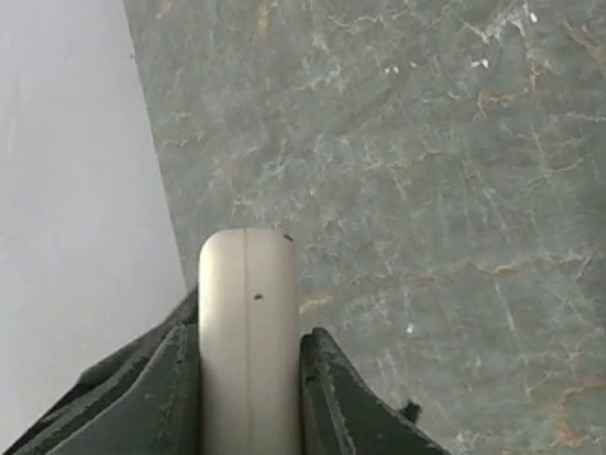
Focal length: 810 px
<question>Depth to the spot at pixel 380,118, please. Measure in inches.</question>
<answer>Roughly 15.6 inches</answer>
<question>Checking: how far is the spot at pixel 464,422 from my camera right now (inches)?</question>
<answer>Roughly 15.5 inches</answer>
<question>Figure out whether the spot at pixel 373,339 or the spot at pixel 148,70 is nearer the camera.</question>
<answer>The spot at pixel 373,339</answer>
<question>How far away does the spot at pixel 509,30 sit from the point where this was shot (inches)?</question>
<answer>Roughly 12.0 inches</answer>
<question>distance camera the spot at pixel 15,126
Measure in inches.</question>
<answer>Roughly 29.5 inches</answer>
